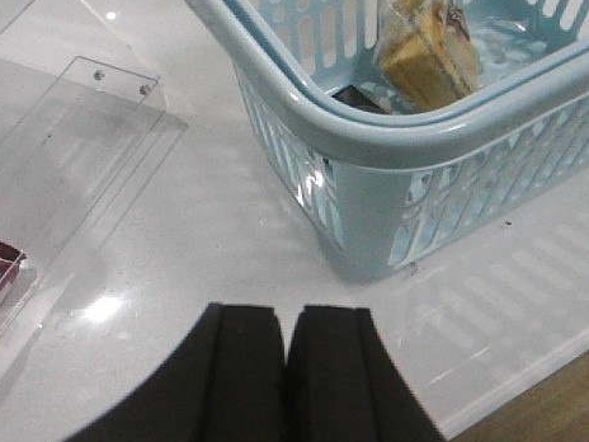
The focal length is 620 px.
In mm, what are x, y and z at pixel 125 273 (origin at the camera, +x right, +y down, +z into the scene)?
(-117, 36, 432)

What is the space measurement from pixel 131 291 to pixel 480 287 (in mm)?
233

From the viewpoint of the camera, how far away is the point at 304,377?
0.092 metres

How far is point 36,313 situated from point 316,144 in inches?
10.34

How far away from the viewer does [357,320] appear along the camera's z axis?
10.8cm

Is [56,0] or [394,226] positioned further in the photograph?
[56,0]

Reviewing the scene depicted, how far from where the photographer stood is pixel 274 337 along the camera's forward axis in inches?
4.05

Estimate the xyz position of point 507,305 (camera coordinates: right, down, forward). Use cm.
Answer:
(13.6, 5.4, 40.2)

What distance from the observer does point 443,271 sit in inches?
16.43

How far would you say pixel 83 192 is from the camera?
472mm

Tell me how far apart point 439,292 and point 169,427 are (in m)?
0.351

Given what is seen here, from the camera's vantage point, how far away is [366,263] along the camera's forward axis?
390mm

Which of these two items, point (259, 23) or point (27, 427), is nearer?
point (259, 23)

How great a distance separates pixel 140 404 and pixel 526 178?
0.358 metres

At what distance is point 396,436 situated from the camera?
0.263 feet

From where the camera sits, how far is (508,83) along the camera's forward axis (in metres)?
0.257

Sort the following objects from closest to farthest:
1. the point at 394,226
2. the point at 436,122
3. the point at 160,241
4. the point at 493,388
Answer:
the point at 436,122 → the point at 394,226 → the point at 493,388 → the point at 160,241

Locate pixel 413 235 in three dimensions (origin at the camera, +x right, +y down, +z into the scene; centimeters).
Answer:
(7.0, 0.9, 36.8)

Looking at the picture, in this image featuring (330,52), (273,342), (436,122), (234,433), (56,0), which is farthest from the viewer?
(56,0)

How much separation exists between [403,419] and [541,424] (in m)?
1.136

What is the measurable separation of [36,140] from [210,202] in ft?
0.530

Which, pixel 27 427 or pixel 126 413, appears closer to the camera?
pixel 126 413

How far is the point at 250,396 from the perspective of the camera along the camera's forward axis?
0.285 feet
